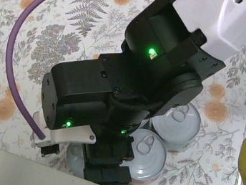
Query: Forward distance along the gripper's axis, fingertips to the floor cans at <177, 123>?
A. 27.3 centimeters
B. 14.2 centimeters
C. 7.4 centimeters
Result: A
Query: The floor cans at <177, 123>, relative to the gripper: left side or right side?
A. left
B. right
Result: B
